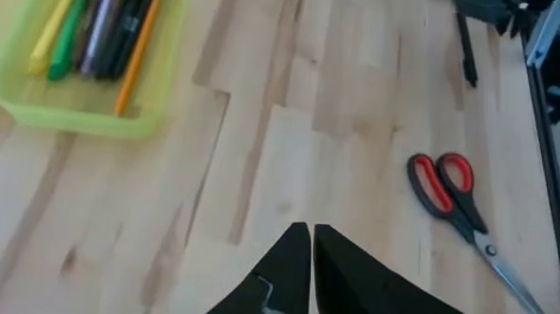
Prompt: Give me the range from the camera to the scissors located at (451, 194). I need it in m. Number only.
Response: 0.387

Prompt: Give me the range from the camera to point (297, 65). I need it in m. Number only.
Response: 0.435

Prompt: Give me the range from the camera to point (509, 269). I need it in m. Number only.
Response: 0.364

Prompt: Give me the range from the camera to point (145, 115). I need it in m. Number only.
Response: 0.366

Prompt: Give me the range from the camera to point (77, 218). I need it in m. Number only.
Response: 0.310

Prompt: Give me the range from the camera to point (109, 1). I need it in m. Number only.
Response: 0.410

